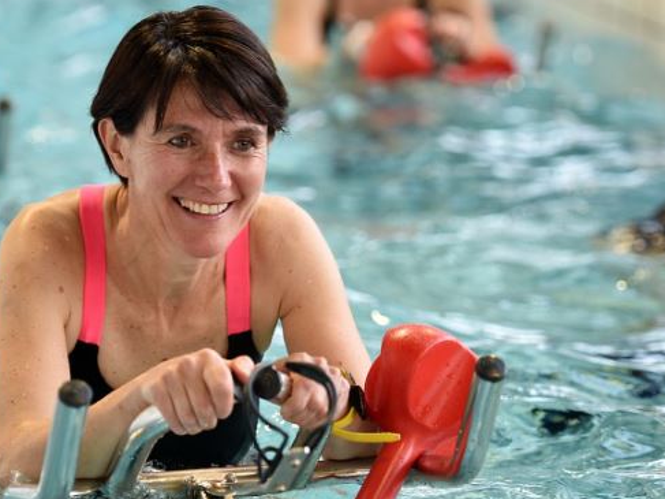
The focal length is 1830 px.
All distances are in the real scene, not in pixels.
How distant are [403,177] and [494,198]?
344mm

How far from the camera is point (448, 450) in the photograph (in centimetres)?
256

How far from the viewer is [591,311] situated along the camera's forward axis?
169 inches

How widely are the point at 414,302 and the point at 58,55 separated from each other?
3331 millimetres

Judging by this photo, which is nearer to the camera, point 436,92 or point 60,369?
point 60,369

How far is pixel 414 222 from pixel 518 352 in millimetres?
1171

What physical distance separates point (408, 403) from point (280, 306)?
1.39 ft

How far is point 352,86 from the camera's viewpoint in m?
6.29

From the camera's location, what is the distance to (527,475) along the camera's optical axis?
321cm

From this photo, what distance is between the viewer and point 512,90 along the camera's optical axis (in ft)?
21.2

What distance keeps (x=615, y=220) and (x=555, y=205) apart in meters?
0.22

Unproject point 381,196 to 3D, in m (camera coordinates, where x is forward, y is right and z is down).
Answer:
(5.37, 0.14, -0.16)

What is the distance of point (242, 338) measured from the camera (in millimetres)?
2923

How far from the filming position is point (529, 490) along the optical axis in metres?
3.13

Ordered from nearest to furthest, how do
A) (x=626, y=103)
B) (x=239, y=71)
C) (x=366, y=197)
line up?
(x=239, y=71) < (x=366, y=197) < (x=626, y=103)

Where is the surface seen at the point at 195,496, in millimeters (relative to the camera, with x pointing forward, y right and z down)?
(2649, -197, 357)

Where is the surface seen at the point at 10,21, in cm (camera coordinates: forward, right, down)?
(785, -139, -98)

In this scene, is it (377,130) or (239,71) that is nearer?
(239,71)

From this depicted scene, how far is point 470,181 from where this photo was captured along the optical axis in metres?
5.53

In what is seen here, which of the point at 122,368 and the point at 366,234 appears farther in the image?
the point at 366,234

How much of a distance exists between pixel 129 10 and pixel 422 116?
2.28m

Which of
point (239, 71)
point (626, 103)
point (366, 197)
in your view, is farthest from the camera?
point (626, 103)

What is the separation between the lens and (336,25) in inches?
258
